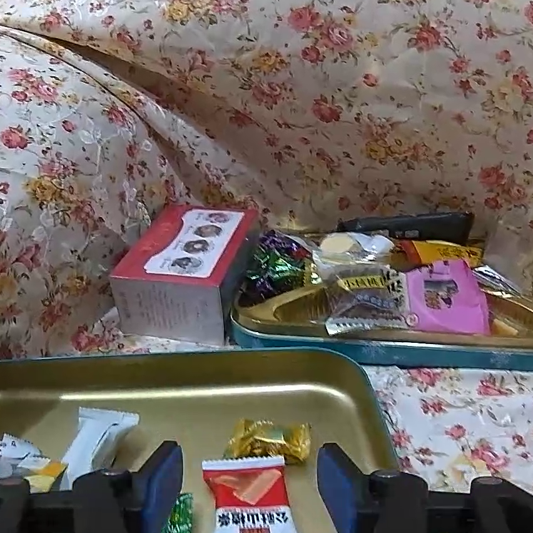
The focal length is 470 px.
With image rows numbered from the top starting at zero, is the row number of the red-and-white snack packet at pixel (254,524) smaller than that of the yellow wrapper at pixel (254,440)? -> no
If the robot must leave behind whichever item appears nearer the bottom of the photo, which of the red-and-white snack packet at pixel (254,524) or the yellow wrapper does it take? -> the yellow wrapper
